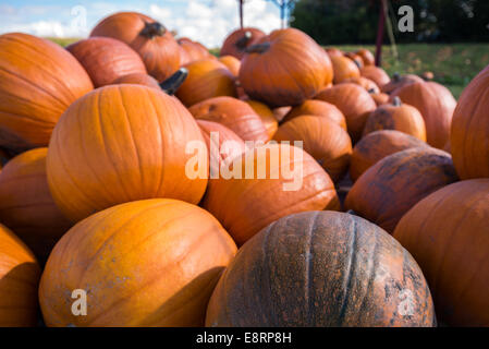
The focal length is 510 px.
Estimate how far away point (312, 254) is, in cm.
69.0
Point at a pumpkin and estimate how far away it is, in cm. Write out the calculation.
Pixel: (321, 277)
Edge pixels: (219, 281), (424, 277)
Size in the image = sqrt((424 - 219)**2 + (281 - 277)**2) = 205 px
Actual size ~ 27.5 cm
Distance from the camera = focal length * actual size / size in the image = 510 * 27.5 / 205 = 68.4 cm
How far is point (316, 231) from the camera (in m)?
0.72
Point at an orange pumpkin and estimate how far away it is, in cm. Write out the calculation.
Pixel: (137, 266)
Edge pixels: (39, 290), (233, 242)
Size in the image = sqrt((233 - 39)**2 + (290 - 242)**2) = 200 px
Actual size ~ 30.5 cm
Distance from the camera = focal length * actual size / size in the image = 510 * 30.5 / 200 = 77.8 cm
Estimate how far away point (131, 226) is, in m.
0.81
